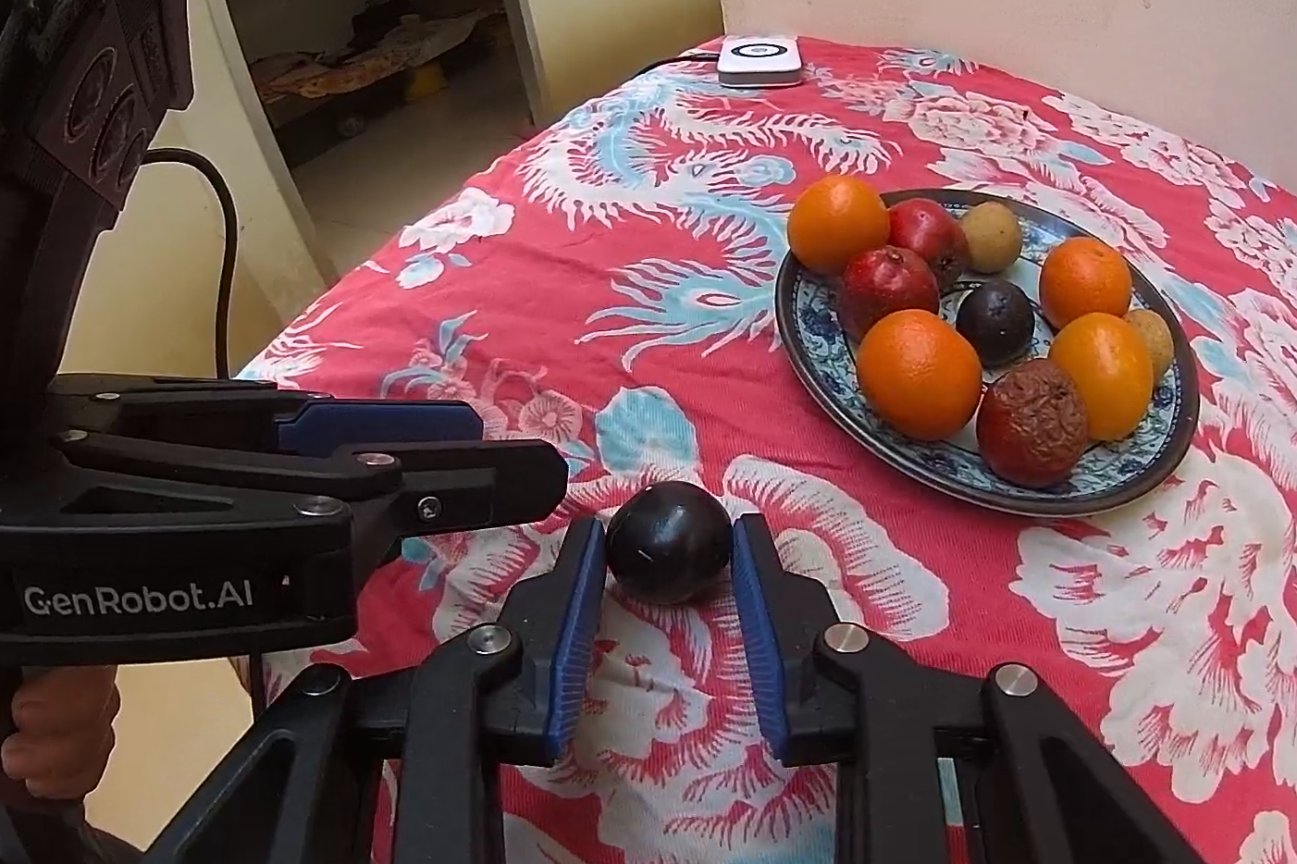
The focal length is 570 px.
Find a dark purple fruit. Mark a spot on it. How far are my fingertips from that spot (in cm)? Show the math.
Where the fingertips would meet: at (677, 542), depth ≈ 12.9 cm
Dark purple fruit: at (672, 533), depth ≈ 11.5 cm
Ahead = object depth − fingertip depth = 11.5 − 12.9 = -1.4 cm
Right of the fingertips ≈ -0.1 cm
Down from the fingertips ≈ -0.6 cm
Distance = √(ahead² + right² + down²) = √((-1.4)² + (-0.1)² + (-0.6)²) = 1.5 cm
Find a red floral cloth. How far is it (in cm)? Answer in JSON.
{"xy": [589, 291], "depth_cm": 21.2}
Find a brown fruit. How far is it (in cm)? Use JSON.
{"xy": [1031, 416], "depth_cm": 11.3}
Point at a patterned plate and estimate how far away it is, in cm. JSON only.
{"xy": [1114, 475], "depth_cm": 11.8}
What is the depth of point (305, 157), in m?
2.241
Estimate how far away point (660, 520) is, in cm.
11.7
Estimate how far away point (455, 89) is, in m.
2.452
